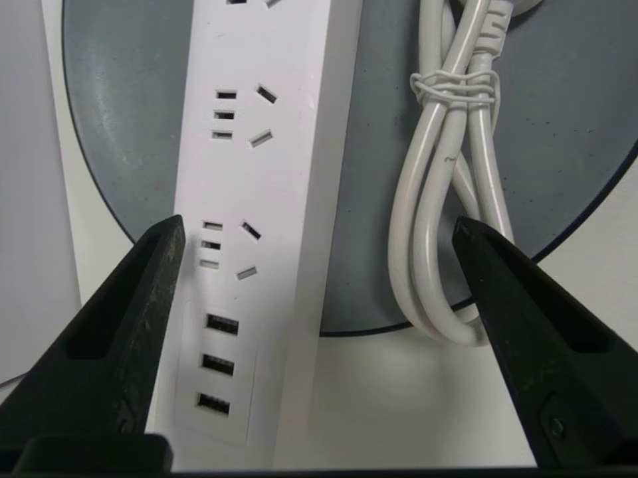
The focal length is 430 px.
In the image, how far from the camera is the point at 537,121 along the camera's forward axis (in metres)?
0.147

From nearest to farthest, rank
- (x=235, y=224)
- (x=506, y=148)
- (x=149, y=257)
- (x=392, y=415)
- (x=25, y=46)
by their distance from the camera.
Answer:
(x=149, y=257)
(x=235, y=224)
(x=506, y=148)
(x=392, y=415)
(x=25, y=46)

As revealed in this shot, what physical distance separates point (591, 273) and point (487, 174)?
0.065 meters

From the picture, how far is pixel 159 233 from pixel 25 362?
0.166 m

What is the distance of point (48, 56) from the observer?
22.5 centimetres

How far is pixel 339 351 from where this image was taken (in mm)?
195

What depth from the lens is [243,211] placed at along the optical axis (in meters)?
0.128

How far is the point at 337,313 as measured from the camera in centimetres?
18.1

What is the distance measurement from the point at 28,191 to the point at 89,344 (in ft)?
0.600

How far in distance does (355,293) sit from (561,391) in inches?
4.05

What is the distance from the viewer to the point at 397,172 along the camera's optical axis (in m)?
0.169

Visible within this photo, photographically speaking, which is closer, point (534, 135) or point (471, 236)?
point (471, 236)

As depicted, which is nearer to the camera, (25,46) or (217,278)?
(217,278)

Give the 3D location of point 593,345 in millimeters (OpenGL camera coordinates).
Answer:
(51, -20, -85)

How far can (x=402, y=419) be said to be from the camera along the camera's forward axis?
0.189 m

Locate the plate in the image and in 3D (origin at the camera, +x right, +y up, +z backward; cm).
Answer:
[127,133], at (-9.4, 5.2, -20.2)

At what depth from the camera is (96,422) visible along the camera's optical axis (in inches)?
2.43

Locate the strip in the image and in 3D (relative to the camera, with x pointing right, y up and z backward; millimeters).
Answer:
(254, 166), at (-20, 22, -127)

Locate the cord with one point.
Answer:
(446,166)

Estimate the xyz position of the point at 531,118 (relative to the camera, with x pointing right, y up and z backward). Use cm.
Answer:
(7.0, 4.0, -14.7)
